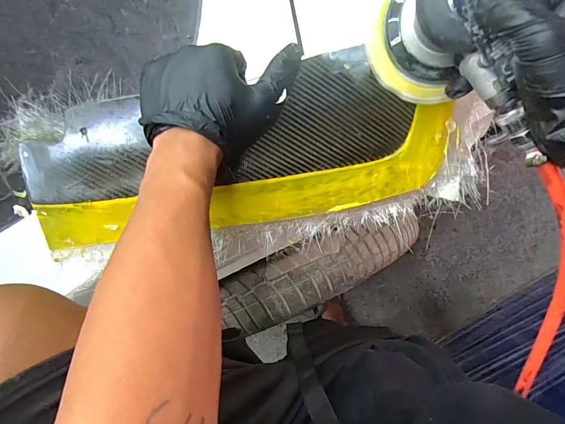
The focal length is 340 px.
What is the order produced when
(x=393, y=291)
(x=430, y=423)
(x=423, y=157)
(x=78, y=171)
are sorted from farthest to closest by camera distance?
(x=393, y=291)
(x=423, y=157)
(x=78, y=171)
(x=430, y=423)

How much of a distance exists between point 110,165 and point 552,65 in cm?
35.3

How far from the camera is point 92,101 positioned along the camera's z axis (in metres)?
0.313

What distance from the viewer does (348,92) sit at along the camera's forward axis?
32.8cm

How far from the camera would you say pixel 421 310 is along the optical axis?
1285 mm

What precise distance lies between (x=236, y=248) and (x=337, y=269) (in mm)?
286

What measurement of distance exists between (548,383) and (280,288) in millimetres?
748

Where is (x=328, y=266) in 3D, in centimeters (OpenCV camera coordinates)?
(8.0, 9.5, 58.2)

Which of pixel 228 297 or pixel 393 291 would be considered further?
pixel 393 291

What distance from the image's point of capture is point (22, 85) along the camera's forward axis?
1.088ft

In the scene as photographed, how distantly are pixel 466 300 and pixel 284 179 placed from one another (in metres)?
1.246

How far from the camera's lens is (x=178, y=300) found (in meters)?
0.184

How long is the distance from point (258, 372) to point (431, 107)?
345mm

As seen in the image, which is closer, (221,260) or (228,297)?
(221,260)

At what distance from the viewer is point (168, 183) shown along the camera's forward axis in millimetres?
246

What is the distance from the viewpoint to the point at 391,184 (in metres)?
0.351

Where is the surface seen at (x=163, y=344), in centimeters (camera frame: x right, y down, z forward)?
(-5.8, 6.5, 16.5)

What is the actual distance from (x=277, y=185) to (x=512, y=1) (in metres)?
0.224

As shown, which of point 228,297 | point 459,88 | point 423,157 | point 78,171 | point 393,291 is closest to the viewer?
point 459,88

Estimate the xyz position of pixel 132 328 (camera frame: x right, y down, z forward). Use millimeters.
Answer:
(-73, 57, 166)

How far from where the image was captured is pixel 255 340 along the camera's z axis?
1.275 m

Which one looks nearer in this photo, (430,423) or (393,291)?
(430,423)

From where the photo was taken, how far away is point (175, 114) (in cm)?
27.3
